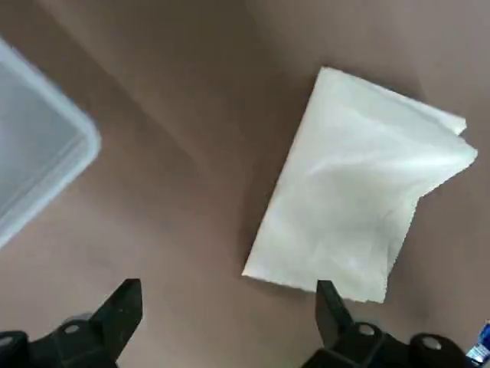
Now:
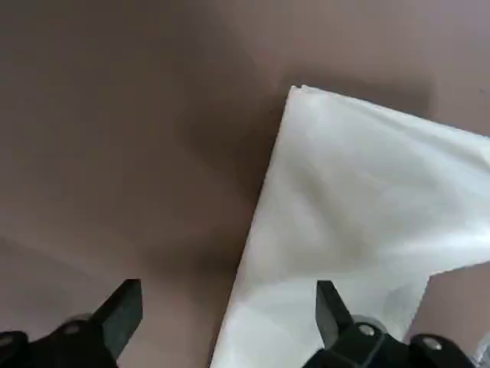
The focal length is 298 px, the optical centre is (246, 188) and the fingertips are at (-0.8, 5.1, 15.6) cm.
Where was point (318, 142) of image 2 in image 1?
[339, 102]
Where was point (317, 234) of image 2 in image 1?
[337, 155]
